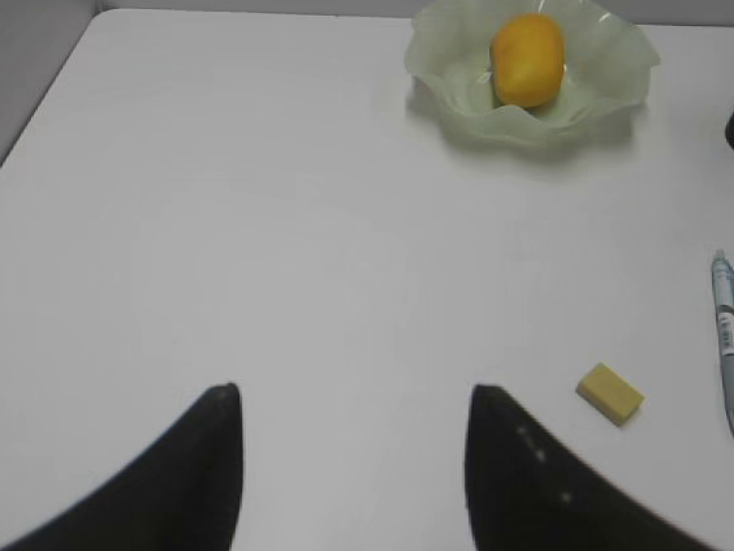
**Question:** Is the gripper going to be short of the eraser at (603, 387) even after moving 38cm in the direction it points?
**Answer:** no

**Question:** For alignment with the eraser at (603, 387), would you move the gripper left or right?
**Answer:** right

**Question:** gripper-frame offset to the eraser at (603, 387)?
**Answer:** right by 15.3cm, then down by 13.3cm, then forward by 23.3cm

